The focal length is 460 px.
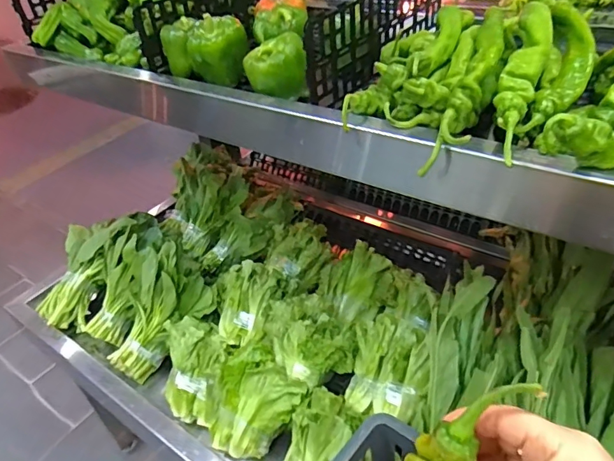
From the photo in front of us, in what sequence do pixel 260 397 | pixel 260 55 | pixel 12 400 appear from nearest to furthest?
pixel 260 55, pixel 260 397, pixel 12 400

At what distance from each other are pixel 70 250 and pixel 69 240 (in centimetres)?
2.6

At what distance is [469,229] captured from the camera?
3.715 ft

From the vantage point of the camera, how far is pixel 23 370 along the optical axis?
1814 millimetres

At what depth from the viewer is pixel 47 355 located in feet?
5.99

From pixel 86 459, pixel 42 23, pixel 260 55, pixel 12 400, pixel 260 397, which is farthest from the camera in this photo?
pixel 12 400

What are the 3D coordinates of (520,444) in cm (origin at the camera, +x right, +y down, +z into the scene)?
(11.6, 11.6, 25.1)

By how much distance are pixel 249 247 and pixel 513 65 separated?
2.530 ft

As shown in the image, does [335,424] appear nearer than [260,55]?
No

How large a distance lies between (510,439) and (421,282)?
2.080ft

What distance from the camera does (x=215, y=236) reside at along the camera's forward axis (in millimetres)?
1133

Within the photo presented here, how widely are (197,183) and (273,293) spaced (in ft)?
1.50

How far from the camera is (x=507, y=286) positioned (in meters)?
0.86

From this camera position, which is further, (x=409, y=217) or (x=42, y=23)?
(x=409, y=217)

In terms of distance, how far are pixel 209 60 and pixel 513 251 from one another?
66.5cm

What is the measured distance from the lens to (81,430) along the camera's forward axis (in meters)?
1.58

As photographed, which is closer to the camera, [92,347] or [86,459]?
[92,347]

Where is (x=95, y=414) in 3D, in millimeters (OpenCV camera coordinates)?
(-738, 641, 1610)

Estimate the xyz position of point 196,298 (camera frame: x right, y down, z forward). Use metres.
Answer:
(-0.213, 0.132, 0.893)

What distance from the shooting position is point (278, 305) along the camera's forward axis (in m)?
0.77

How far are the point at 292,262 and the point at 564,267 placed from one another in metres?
0.52

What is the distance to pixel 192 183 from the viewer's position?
1.17 meters

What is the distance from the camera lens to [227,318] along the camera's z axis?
829 millimetres
